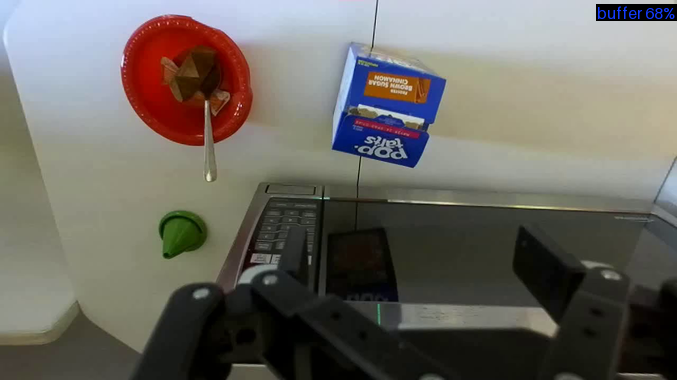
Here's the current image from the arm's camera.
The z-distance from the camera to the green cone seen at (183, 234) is 57 cm.
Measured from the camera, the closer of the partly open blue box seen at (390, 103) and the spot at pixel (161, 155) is the partly open blue box seen at (390, 103).
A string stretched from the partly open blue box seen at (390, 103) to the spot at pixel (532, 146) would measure 28 cm.
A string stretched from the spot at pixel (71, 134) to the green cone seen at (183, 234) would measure 20 cm.
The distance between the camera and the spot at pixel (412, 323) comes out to 33 cm.
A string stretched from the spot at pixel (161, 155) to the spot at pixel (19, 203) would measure 29 cm.
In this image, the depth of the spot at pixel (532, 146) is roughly 55 cm.
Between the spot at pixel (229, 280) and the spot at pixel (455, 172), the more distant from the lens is the spot at pixel (455, 172).
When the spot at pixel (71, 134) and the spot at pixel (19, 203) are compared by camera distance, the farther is the spot at pixel (19, 203).
